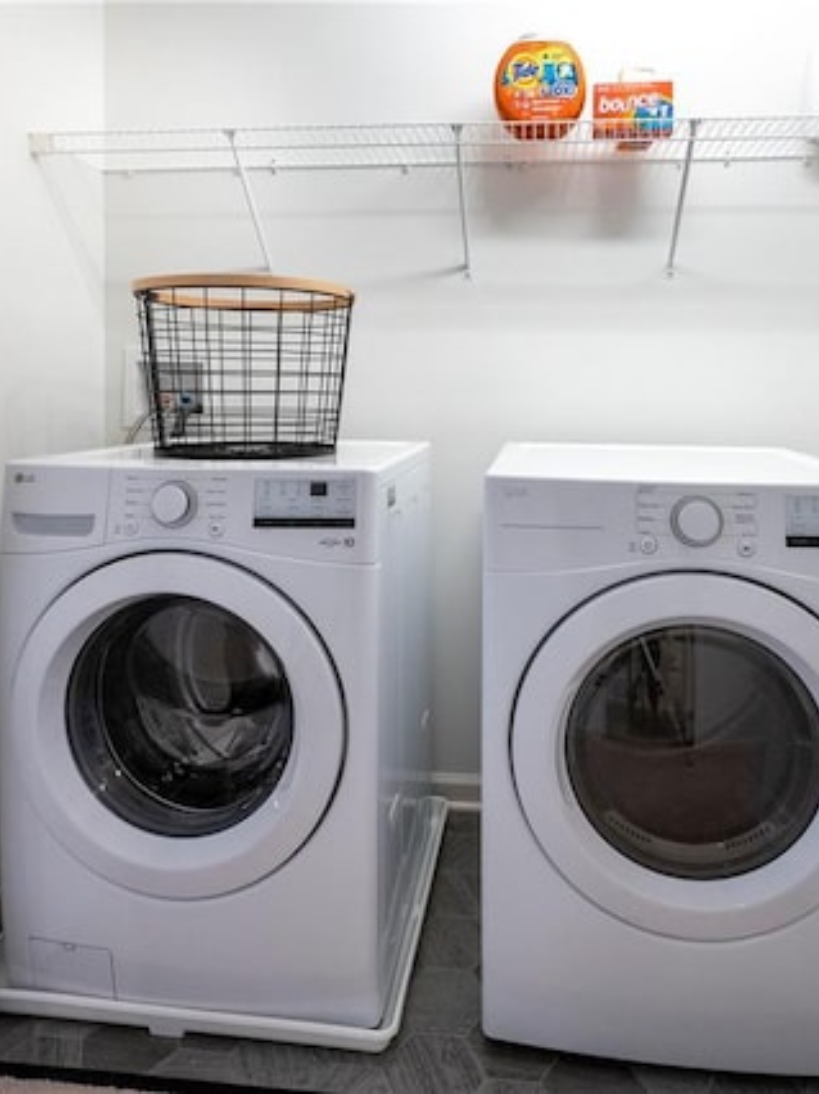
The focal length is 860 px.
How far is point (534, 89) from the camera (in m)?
1.84
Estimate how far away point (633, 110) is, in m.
1.83
